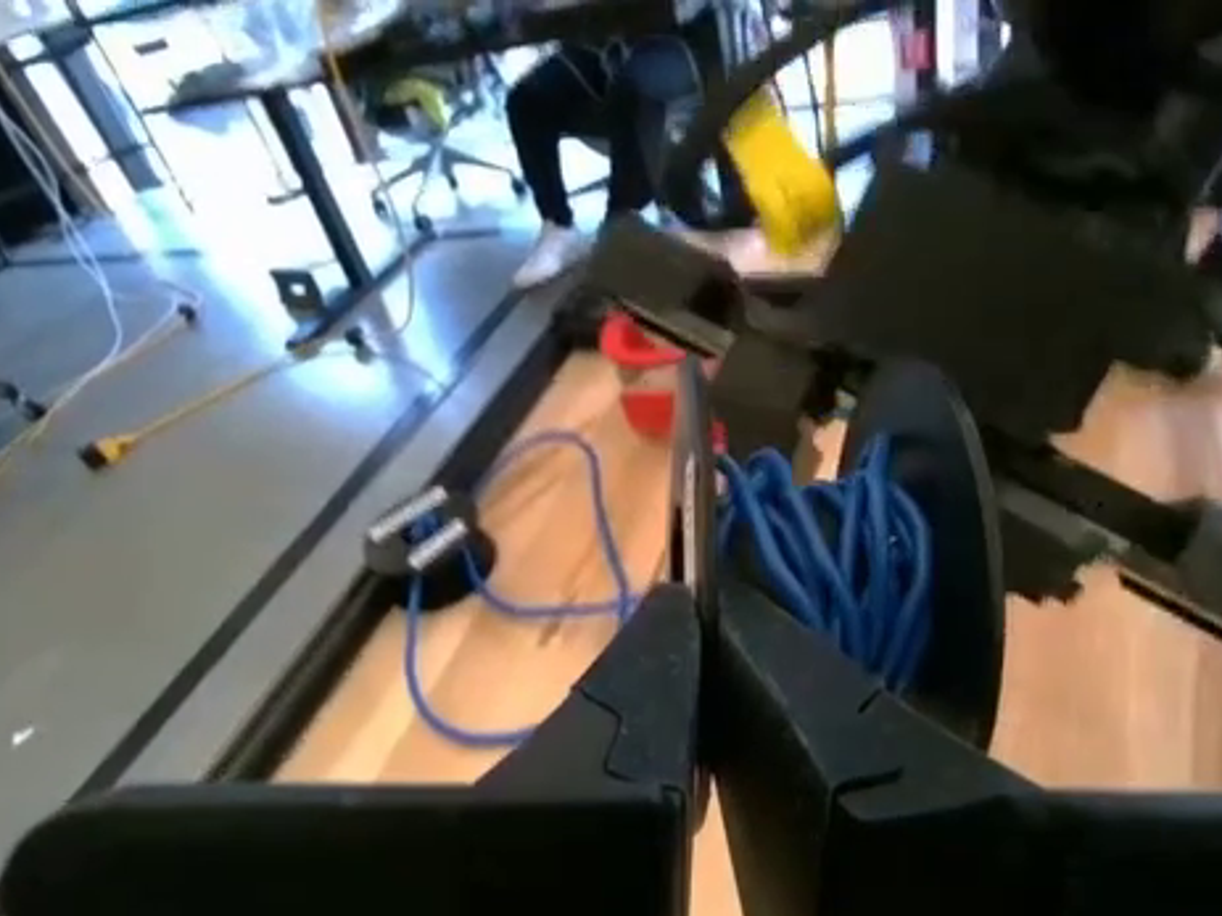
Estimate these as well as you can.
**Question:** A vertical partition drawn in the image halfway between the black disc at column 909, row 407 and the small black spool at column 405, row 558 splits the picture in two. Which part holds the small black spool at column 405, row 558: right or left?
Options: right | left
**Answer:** left

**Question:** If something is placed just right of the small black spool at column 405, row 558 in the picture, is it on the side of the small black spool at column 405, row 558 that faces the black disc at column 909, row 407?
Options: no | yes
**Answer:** yes

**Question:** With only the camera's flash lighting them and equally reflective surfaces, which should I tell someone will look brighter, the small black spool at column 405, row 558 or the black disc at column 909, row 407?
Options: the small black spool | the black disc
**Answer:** the black disc

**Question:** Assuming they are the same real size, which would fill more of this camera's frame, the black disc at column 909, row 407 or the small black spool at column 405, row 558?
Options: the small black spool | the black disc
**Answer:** the black disc

